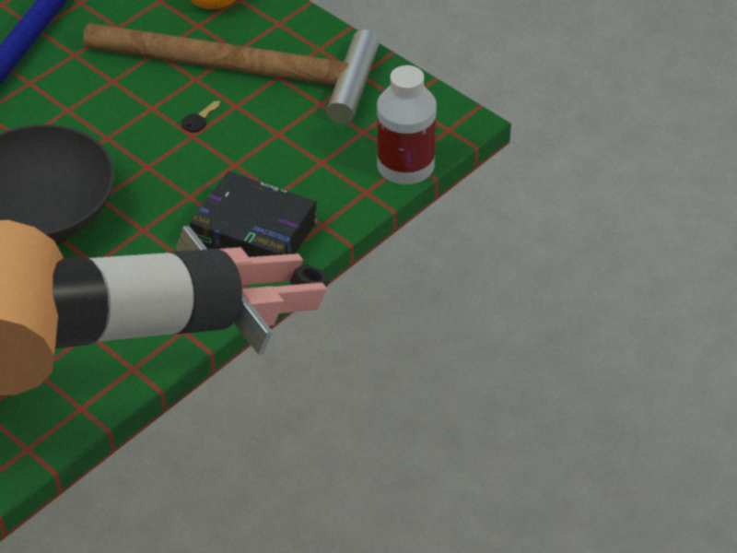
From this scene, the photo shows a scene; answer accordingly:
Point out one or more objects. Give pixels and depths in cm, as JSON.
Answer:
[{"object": "hammer", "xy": [251, 60], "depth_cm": 175.3}, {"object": "bottle", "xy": [405, 128], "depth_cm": 161.5}]

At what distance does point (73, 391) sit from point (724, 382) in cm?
144.0

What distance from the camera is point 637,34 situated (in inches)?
128.01

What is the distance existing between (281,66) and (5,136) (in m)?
0.278

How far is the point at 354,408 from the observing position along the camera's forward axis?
105.42 inches

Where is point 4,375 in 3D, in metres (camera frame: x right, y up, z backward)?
(-0.253, -0.069, -1.246)

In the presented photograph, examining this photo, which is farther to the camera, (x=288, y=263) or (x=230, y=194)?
(x=230, y=194)

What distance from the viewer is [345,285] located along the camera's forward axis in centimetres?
284.4

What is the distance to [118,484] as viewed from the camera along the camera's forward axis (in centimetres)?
258.7

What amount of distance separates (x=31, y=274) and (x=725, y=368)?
168.3 centimetres

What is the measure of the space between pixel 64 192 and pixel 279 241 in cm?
22.2

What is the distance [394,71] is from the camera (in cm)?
160.9

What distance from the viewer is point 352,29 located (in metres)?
1.817

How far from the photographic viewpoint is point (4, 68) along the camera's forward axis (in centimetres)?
174.9

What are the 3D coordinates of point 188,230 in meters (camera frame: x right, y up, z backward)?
(-0.142, 0.036, -1.413)

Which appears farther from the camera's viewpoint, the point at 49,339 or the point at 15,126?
the point at 15,126

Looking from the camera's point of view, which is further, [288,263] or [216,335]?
[216,335]

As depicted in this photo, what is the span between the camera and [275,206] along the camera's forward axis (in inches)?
63.32
